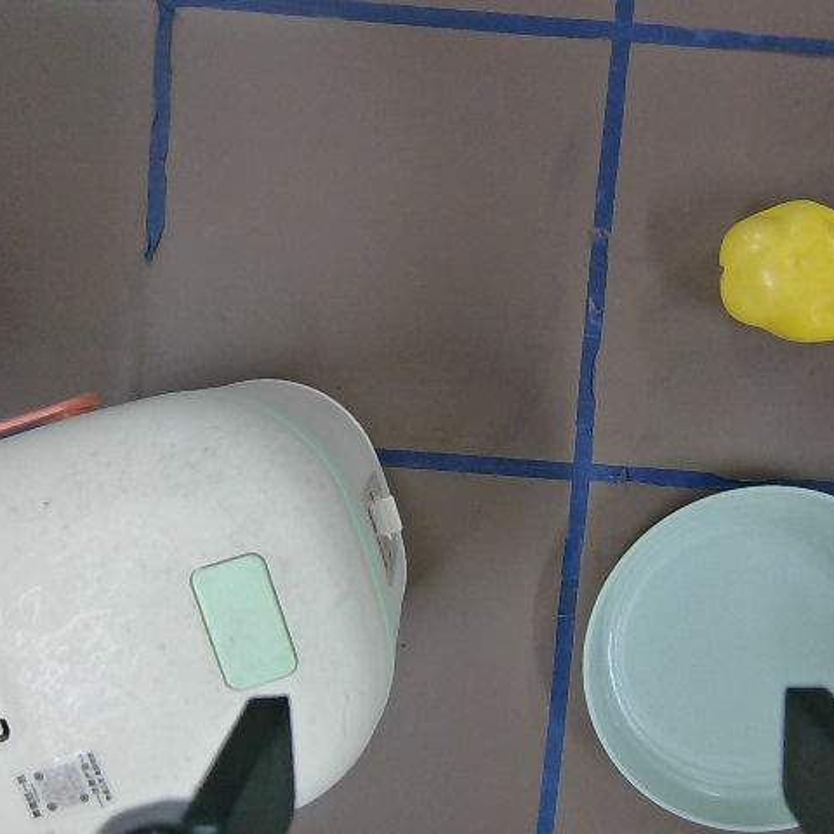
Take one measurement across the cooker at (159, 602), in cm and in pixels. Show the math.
True span ≈ 14.1 cm
Endpoints: (159, 397), (159, 800)
Span in pixels = 800 - 397 = 403 px
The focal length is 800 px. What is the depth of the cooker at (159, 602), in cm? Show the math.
Depth = focal length * true span / span in pixels = 800 * 14.1 / 403 = 28.0 cm
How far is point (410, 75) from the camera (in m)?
0.431
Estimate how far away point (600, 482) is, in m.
0.455
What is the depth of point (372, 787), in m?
0.474
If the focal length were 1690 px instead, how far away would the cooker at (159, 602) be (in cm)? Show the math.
Depth = focal length * true span / span in pixels = 1690 * 14.1 / 403 = 59.1 cm
